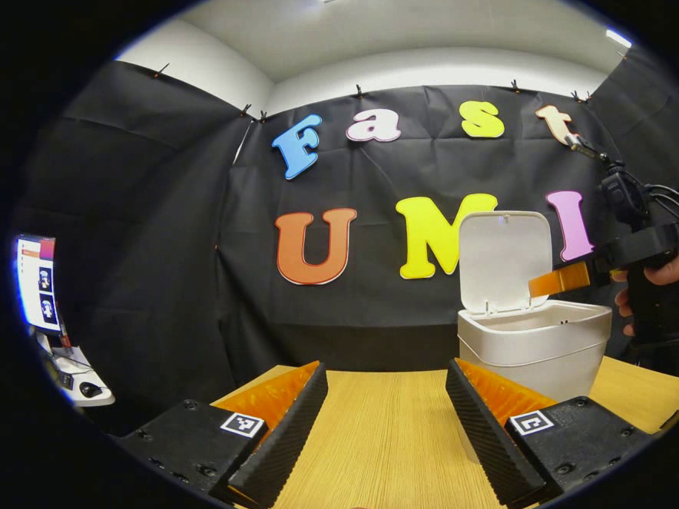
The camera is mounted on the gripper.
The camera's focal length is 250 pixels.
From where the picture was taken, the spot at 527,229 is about 0.32 m away.
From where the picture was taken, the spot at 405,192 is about 0.77 m away.
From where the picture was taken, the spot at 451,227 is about 0.71 m away.
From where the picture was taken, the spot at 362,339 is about 0.72 m away.
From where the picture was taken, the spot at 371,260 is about 0.77 m away.
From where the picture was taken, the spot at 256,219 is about 0.88 m away.
